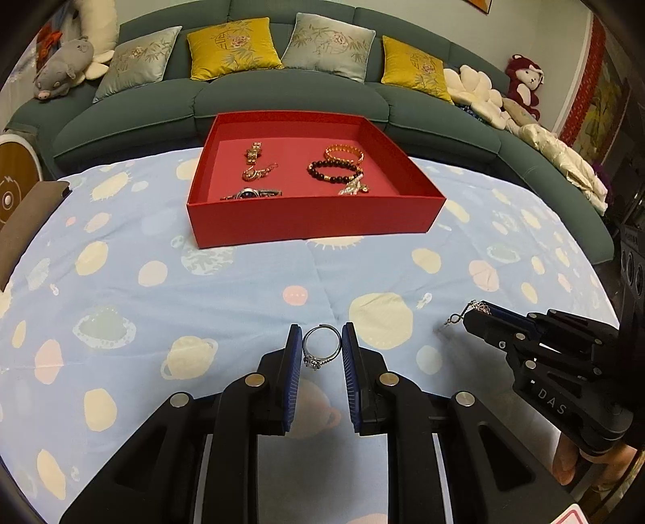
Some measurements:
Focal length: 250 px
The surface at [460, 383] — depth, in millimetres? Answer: About 159 mm from the camera.
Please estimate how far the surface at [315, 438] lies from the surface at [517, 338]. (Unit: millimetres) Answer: Straight line: 139 mm.
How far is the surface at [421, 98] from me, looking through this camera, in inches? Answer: Depth: 33.6 in.
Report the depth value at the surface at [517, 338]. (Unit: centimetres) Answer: It's about 11.8 cm away.
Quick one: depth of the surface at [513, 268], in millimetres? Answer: Roughly 257 mm.
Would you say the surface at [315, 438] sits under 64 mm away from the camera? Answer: no
